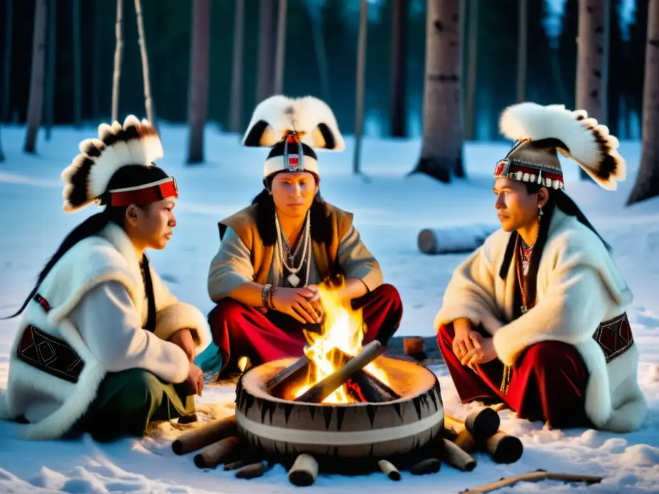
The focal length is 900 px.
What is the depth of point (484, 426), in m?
3.967
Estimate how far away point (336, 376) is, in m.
3.893
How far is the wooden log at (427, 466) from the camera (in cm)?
380.1
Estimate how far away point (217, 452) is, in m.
3.893
